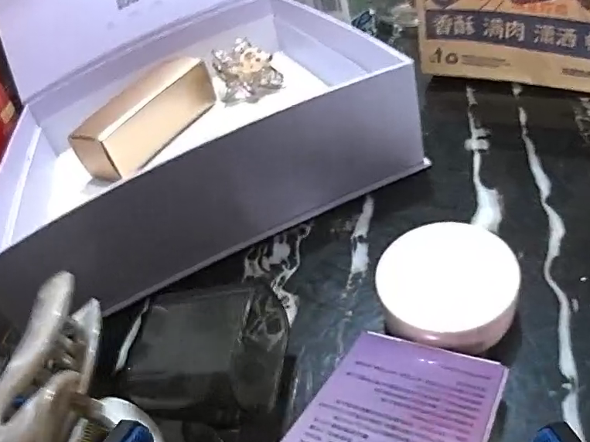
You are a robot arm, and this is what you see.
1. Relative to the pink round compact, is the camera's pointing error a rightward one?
No
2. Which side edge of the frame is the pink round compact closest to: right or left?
Right
